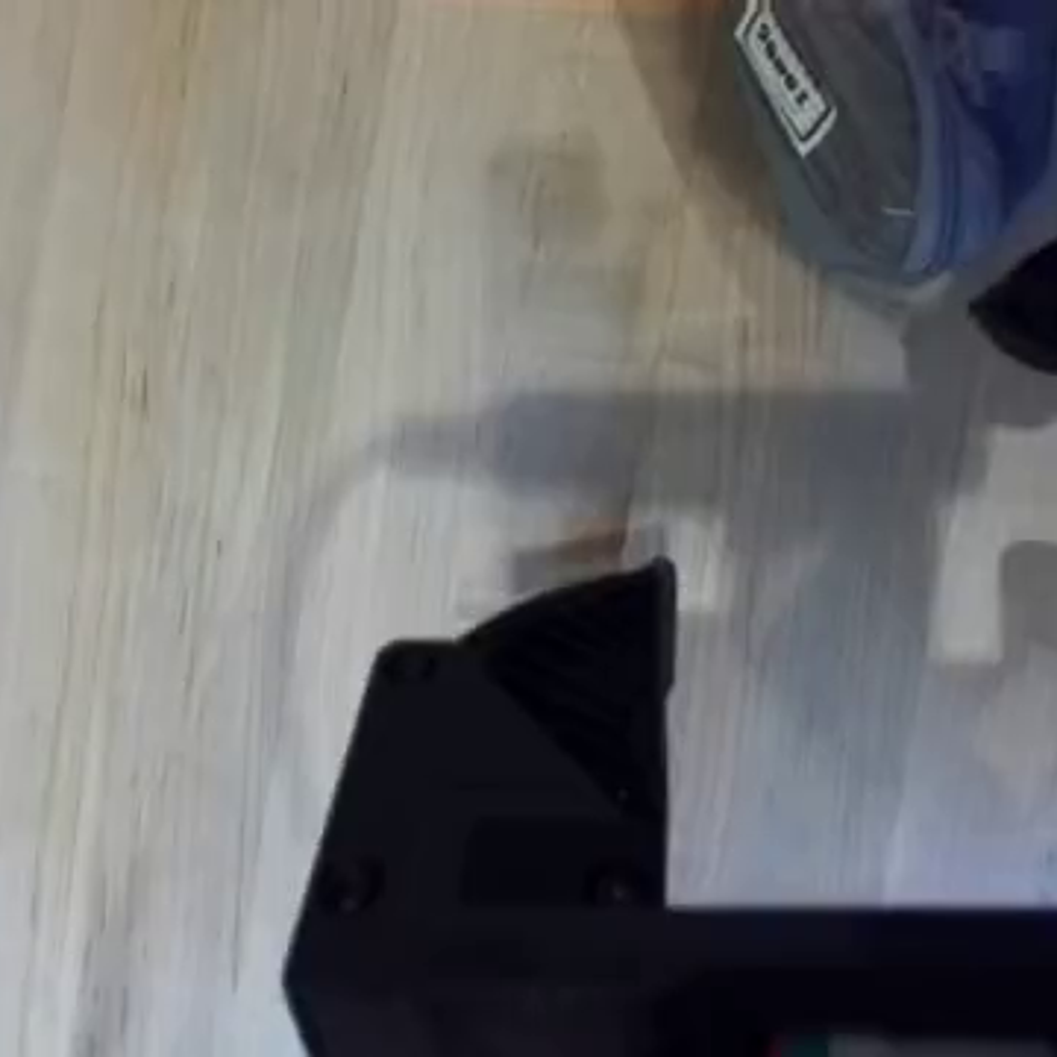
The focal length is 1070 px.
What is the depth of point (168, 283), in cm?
31.1
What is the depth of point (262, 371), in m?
0.311
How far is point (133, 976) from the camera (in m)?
0.316
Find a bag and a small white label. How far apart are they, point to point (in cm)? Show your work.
Bag: pixel (899, 89), depth ≈ 24.8 cm
Small white label: pixel (808, 115), depth ≈ 27.4 cm
Offset in the image plane ≈ 1.8 cm
Depth offset = 27.4 - 24.8 = 2.6 cm
Straight-line distance = √(offset in the image plane² + depth offset²) = √(1.8² + 2.6²) = 3.2 cm
